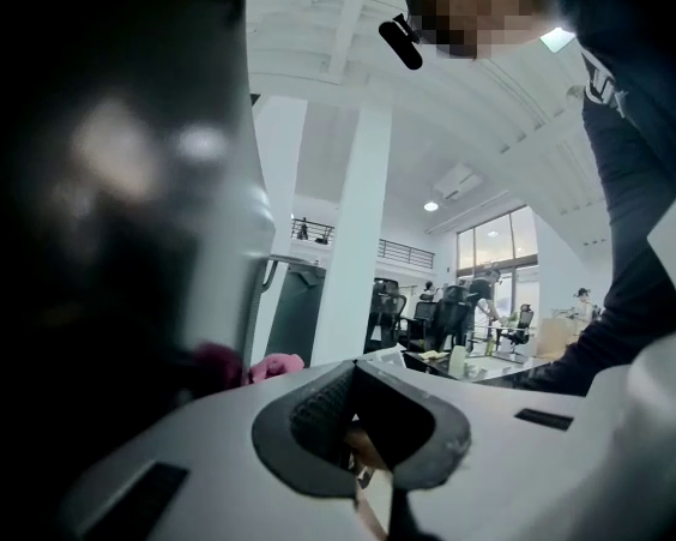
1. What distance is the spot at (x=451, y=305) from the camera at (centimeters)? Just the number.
160.0
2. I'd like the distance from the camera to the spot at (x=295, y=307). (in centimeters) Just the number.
120.6
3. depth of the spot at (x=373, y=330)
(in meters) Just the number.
1.880
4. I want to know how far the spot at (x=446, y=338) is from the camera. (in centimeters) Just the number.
158.7
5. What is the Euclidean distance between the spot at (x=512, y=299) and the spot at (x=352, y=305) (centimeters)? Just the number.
590.3
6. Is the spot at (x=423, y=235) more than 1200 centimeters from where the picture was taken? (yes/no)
No.
